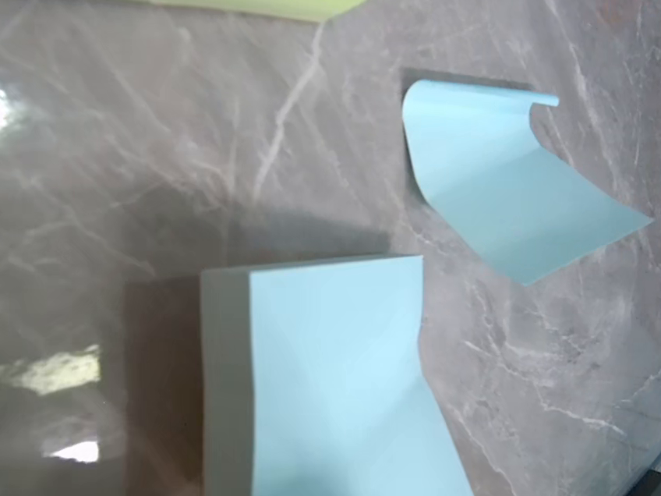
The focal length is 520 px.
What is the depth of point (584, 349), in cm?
25.4
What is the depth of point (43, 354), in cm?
9.1
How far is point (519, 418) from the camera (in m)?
0.214
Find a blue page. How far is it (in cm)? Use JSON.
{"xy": [521, 206], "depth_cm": 16.5}
